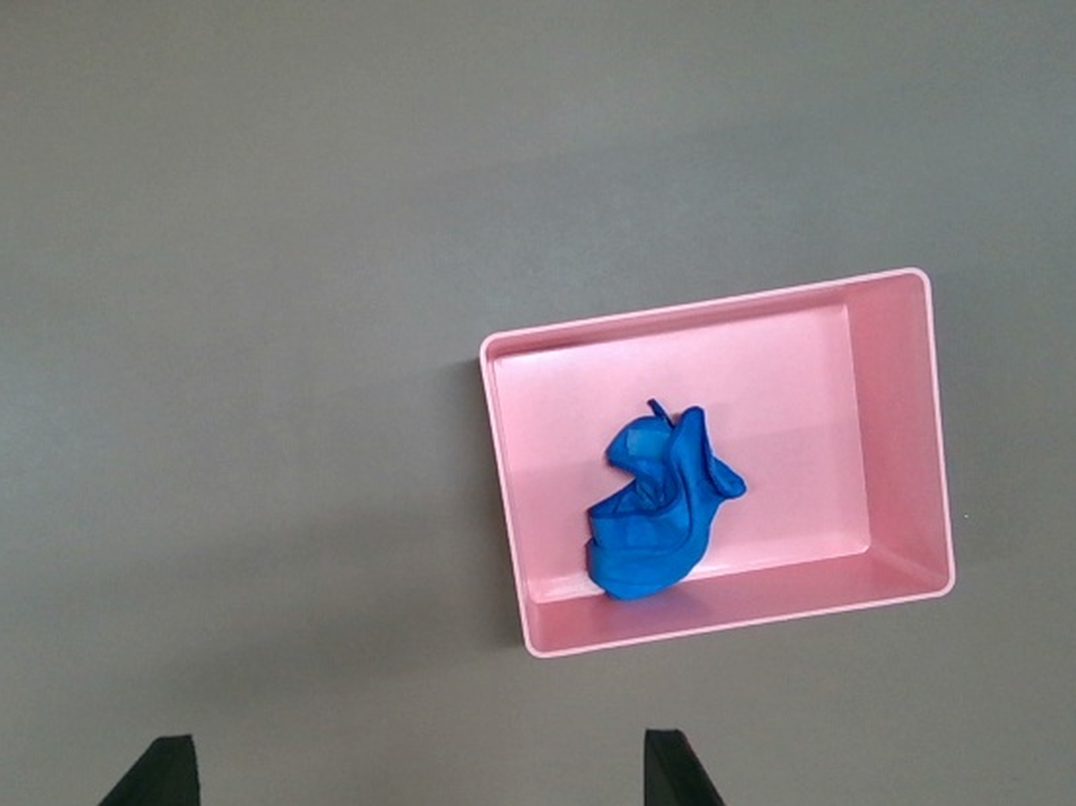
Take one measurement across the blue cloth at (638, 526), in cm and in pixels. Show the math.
Real span ≈ 15.7 cm
Edge pixels: (600, 586), (704, 425)
Span in pixels = sqrt((704 - 600)^2 + (586 - 425)^2) = 192 px
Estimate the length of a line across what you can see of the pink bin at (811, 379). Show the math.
Real span ≈ 33.0 cm
Edge pixels: (504, 498), (940, 429)
Span in pixels = sqrt((940 - 504)^2 + (498 - 429)^2) = 441 px
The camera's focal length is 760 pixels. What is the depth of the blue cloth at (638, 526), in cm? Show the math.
Distance = focal length * real span / span in pixels = 760 * 15.7 / 192 = 62.1 cm
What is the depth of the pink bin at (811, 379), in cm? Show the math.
Distance = focal length * real span / span in pixels = 760 * 33.0 / 441 = 56.9 cm
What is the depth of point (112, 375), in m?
0.633
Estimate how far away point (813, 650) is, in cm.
65.6
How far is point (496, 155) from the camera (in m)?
0.607
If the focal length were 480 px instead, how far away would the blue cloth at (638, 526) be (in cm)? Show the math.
Distance = focal length * real span / span in pixels = 480 * 15.7 / 192 = 39.2 cm
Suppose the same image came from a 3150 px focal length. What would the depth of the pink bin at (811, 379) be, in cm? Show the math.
Distance = focal length * real span / span in pixels = 3150 * 33.0 / 441 = 235.7 cm
